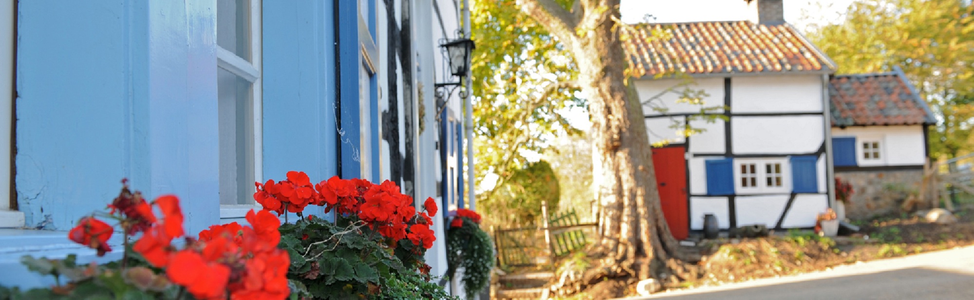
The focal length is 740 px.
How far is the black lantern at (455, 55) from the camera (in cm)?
564.1
